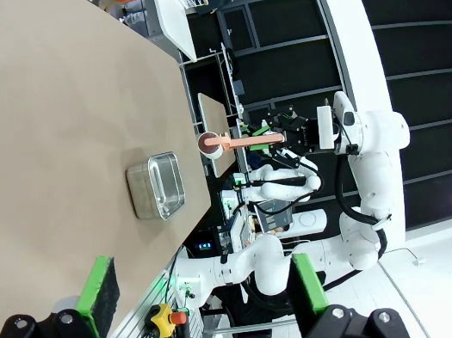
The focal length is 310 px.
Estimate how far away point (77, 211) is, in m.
0.421
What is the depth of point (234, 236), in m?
2.195
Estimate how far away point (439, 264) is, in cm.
303.3
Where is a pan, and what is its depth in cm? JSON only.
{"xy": [157, 185], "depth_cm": 59.3}
